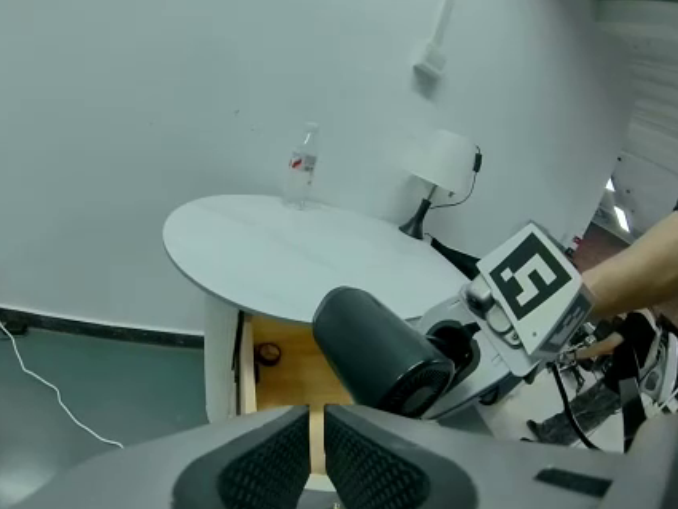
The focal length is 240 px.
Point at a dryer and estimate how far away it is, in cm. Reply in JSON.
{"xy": [377, 350], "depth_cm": 16.1}
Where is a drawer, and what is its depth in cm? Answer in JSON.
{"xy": [281, 370], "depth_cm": 49.4}
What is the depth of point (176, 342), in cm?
101.5
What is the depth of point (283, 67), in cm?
54.1
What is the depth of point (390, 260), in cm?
54.2
